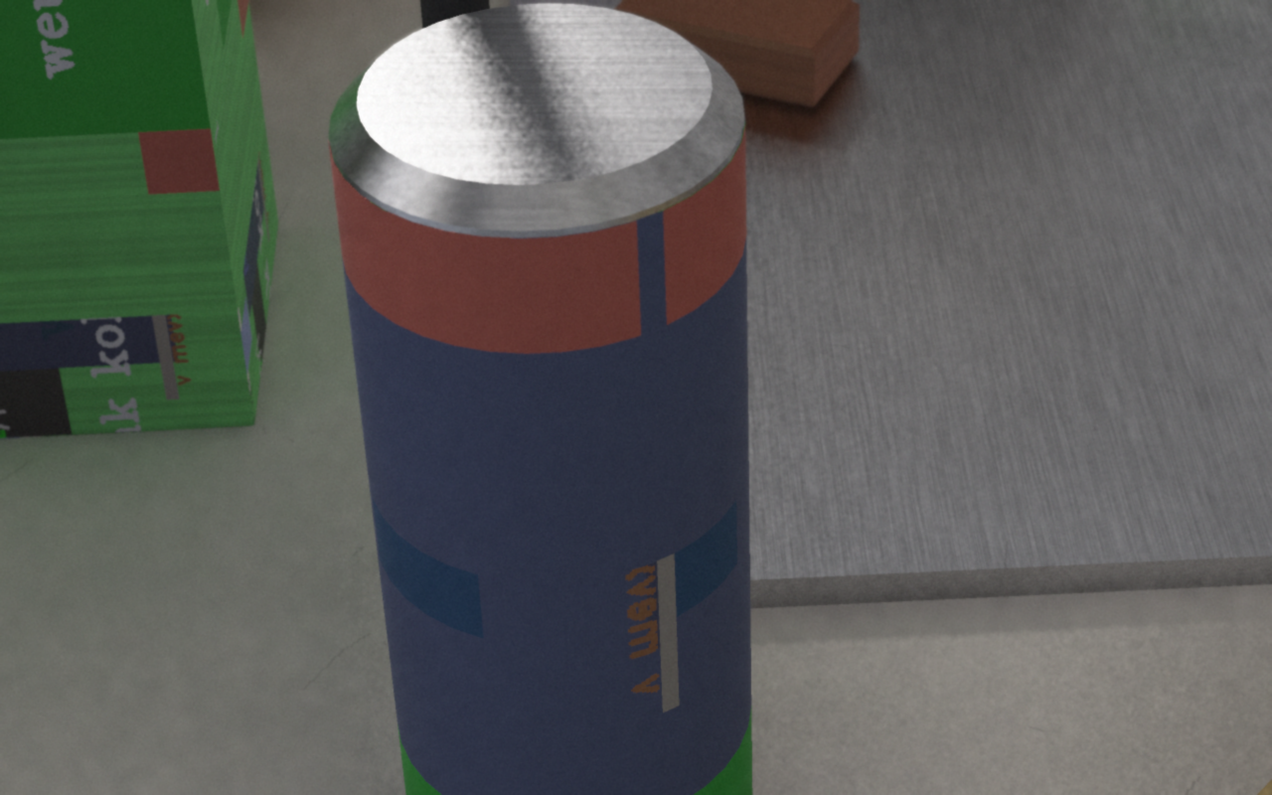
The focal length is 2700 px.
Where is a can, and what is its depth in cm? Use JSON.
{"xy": [555, 399], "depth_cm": 33.9}
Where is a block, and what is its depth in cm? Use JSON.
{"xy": [765, 40], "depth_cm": 57.9}
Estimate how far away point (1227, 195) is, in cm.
55.0
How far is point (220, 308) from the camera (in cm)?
49.3
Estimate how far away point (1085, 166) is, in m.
0.56
